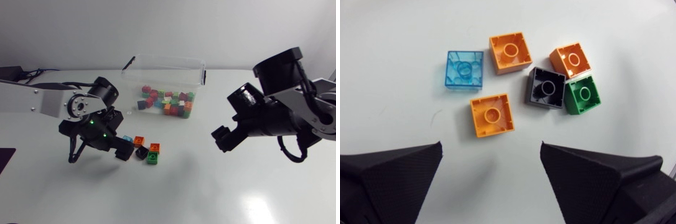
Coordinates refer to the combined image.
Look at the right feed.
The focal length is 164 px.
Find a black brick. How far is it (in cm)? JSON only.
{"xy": [547, 87], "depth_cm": 14.5}
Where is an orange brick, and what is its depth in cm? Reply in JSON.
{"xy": [491, 115], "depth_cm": 13.8}
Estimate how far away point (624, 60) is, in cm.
16.9
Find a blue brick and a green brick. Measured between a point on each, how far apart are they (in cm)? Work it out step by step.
Blue brick: pixel (464, 69), depth ≈ 13.7 cm
Green brick: pixel (583, 95), depth ≈ 14.7 cm
Offset across the image ≈ 11.7 cm
Depth offset = 14.7 - 13.7 = 1.0 cm
Distance = √(offset across the image² + depth offset²) = √(11.7² + 1.0²) = 11.7 cm
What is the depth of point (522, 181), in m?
0.151
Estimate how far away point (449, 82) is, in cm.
13.6
